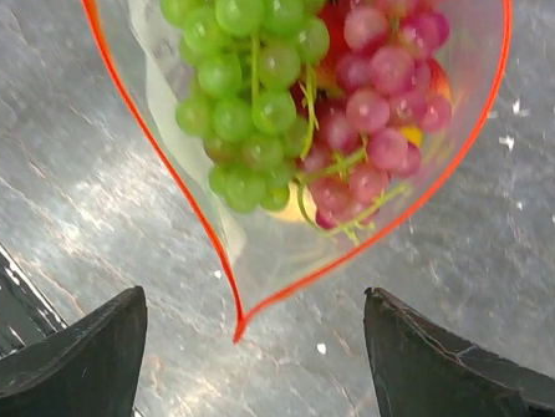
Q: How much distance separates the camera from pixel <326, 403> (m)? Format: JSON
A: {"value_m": 0.369}
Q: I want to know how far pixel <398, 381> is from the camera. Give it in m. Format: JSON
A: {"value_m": 0.111}
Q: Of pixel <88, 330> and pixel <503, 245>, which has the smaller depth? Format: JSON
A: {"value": "pixel <88, 330>"}
